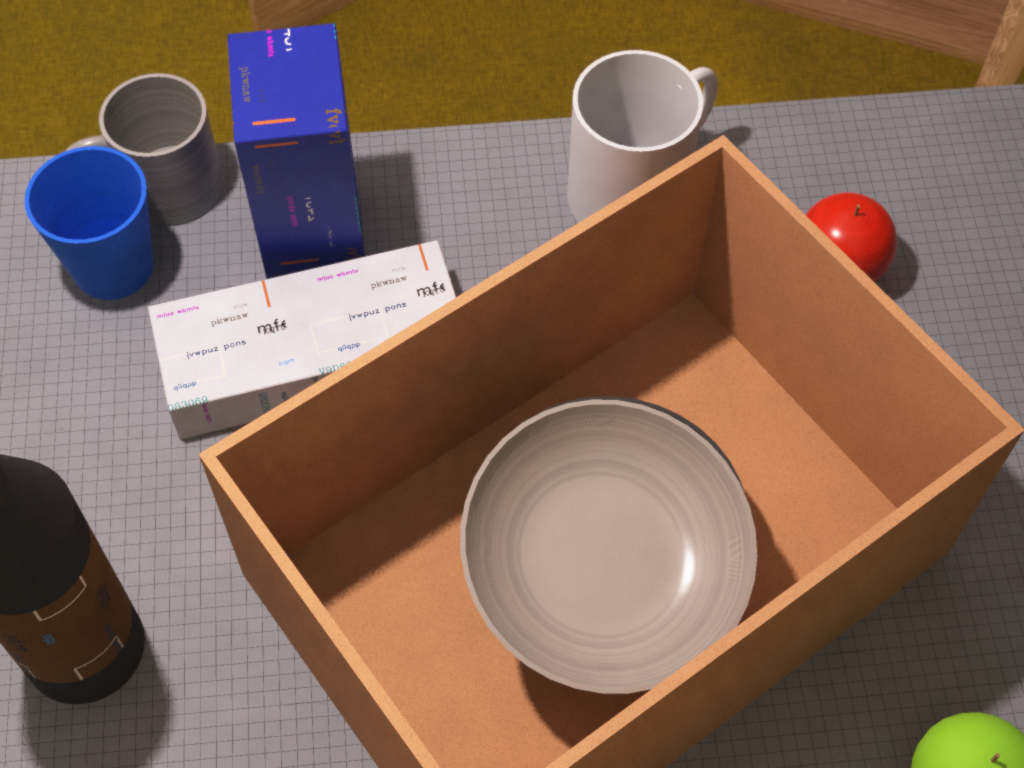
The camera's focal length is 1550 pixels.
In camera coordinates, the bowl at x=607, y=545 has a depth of 94.1 cm.
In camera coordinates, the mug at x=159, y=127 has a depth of 115.4 cm.
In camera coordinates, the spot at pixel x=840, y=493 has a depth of 103.3 cm.
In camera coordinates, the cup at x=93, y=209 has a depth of 111.0 cm.
